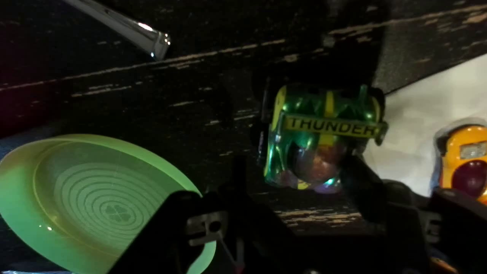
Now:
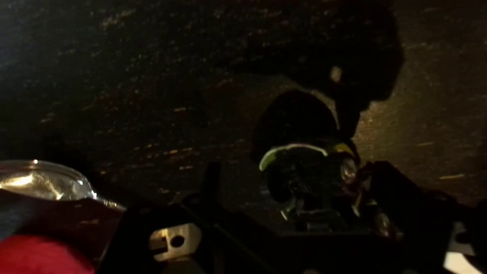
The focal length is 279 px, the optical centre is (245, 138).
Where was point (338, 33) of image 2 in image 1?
out of view
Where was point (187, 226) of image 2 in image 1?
on the gripper
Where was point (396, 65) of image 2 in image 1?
out of view
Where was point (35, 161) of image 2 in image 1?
out of view
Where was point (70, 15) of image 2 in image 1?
out of view
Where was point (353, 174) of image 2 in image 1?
moved
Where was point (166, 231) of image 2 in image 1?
on the gripper
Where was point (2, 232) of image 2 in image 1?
out of view
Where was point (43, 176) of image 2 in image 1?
out of view
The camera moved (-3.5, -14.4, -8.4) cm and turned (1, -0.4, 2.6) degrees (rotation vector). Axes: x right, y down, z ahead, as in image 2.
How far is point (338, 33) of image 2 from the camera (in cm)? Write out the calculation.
Match in image 1: out of view, so can't triangulate
Estimated depth ≈ 14.9 cm
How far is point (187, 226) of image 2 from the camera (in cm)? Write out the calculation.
Match in image 1: it moves with the camera, so can't triangulate
Estimated depth ≈ 11.2 cm
